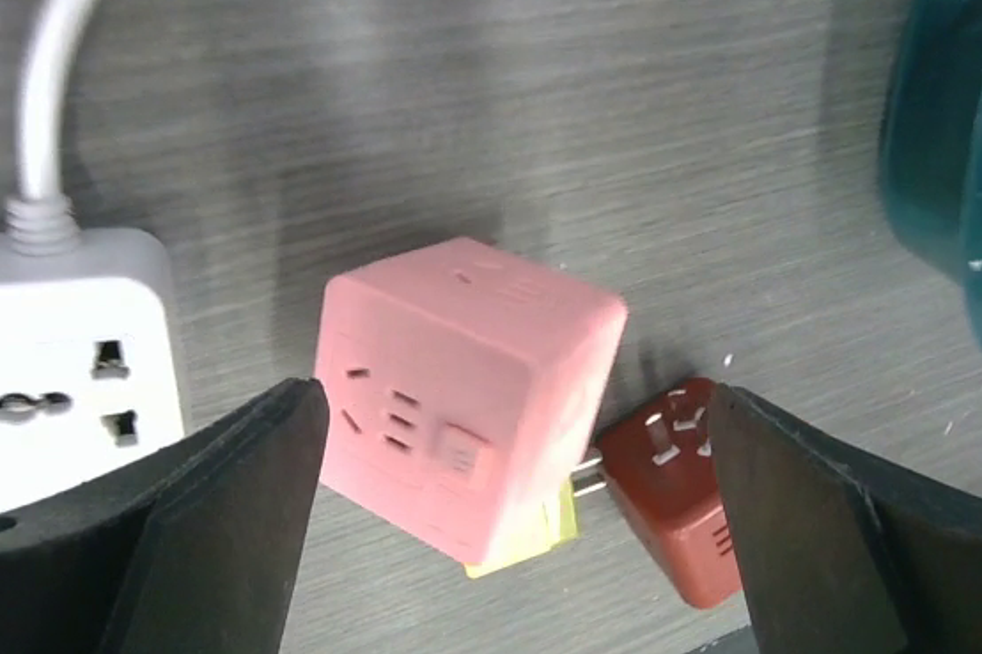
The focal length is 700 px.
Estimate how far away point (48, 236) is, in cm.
15.8
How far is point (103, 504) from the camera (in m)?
0.080
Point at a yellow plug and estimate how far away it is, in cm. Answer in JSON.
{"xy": [553, 523], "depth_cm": 24.9}
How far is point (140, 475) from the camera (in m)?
0.090
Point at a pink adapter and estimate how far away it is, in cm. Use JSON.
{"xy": [467, 355], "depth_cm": 15.6}
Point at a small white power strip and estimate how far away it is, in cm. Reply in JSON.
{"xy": [73, 396], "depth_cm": 16.2}
